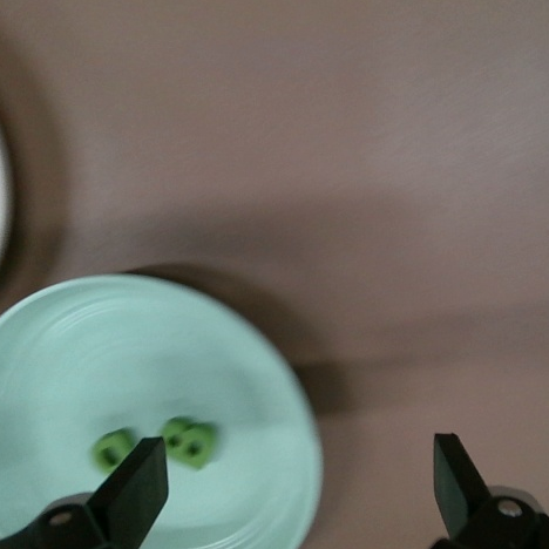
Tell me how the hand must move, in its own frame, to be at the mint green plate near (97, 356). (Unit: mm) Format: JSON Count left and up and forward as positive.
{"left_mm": 117, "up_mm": 6, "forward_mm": 89}
